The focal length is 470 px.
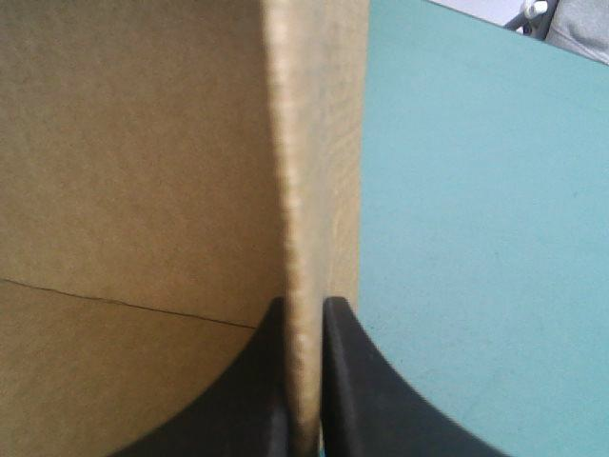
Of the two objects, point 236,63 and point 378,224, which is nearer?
point 236,63

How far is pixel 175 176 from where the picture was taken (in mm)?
177

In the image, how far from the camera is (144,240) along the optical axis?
19.0 cm

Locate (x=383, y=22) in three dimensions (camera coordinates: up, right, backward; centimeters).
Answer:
(17.7, 7.8, -45.6)

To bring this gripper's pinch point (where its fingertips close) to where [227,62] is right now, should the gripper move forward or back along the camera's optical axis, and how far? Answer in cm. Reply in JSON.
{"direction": "forward", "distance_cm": 3.5}

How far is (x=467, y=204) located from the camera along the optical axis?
396 mm

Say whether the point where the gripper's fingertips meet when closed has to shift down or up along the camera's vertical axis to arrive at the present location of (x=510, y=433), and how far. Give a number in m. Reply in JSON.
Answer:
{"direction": "down", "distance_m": 0.130}

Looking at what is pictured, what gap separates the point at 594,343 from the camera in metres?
0.36

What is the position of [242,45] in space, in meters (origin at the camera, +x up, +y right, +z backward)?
(0.053, -0.020, -0.155)

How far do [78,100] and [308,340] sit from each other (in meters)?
0.13

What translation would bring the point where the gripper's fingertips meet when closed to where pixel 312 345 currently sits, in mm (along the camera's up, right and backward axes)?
(6, 0, 35)

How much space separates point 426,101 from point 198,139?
0.31 meters

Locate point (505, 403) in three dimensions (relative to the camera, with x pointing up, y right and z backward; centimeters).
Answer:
(-14.3, 14.7, -34.5)

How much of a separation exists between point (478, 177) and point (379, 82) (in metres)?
0.12

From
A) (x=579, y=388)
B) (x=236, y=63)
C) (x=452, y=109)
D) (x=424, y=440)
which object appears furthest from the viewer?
(x=452, y=109)

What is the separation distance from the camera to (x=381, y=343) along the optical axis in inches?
14.07

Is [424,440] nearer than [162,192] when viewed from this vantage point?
Yes

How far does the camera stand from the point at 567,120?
16.68 inches

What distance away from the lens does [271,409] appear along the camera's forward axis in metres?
0.07

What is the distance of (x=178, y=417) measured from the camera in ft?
0.23

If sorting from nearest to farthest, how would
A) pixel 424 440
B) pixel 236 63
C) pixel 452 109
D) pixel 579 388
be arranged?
pixel 424 440, pixel 236 63, pixel 579 388, pixel 452 109

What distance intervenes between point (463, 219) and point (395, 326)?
107 mm

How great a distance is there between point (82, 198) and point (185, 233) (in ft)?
0.14

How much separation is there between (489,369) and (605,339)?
0.312 feet

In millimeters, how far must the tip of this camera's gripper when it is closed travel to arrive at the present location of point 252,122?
77

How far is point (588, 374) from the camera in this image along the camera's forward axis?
35.4 centimetres

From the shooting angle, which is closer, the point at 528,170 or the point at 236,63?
the point at 236,63
